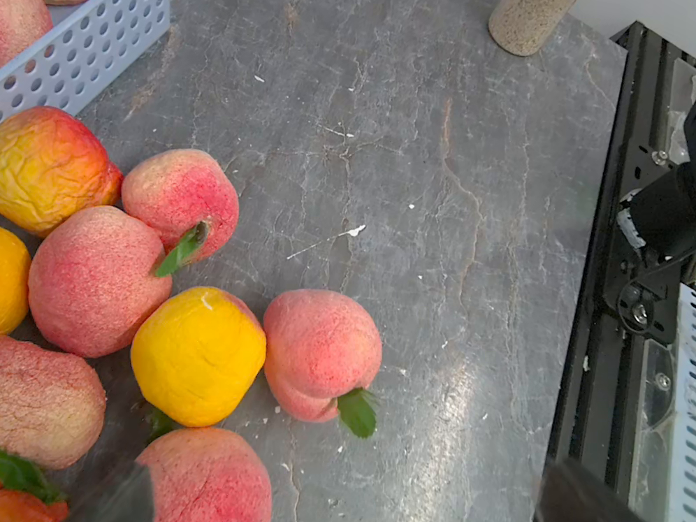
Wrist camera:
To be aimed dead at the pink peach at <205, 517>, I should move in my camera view down.
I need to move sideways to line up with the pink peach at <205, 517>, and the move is 0.06 m to the left.
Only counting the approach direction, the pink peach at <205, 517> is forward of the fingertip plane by 0.06 m.
